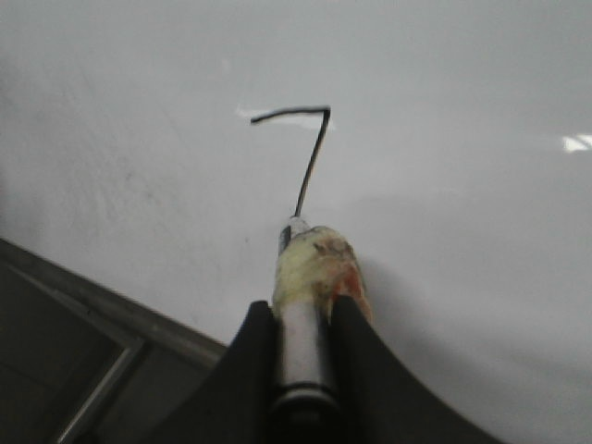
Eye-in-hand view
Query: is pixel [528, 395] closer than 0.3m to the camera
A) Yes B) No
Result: A
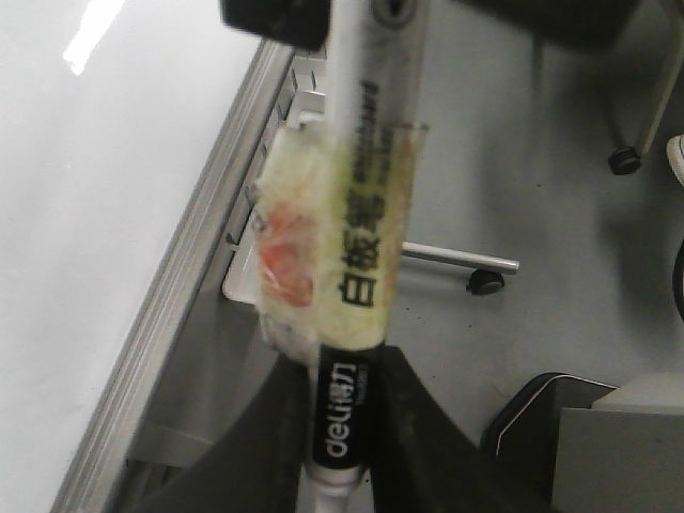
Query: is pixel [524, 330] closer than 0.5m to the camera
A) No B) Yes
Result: A
